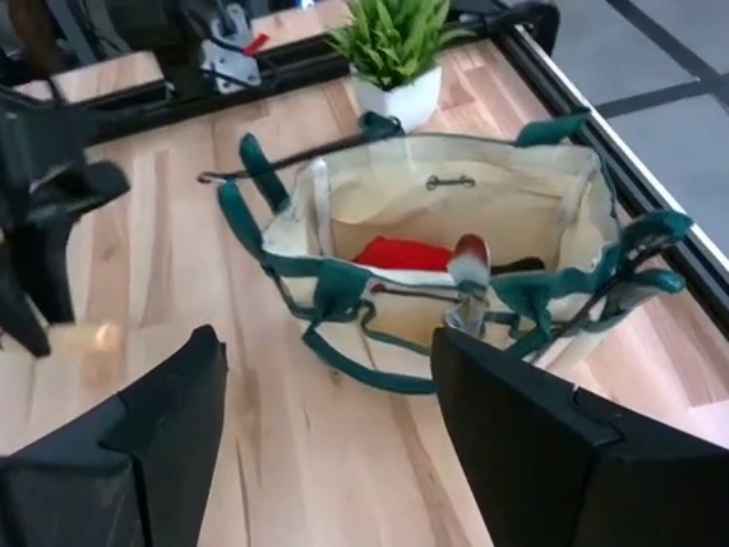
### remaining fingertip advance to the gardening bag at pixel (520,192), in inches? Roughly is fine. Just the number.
9

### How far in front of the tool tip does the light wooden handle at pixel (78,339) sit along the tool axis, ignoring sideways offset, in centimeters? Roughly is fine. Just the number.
16

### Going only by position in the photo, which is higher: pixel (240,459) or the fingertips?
the fingertips

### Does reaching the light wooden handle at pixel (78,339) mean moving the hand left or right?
left

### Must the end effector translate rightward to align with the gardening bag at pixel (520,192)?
yes

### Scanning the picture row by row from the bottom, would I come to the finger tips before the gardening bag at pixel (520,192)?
yes

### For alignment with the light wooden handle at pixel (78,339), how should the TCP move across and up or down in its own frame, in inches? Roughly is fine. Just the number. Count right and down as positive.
(-5, 3)

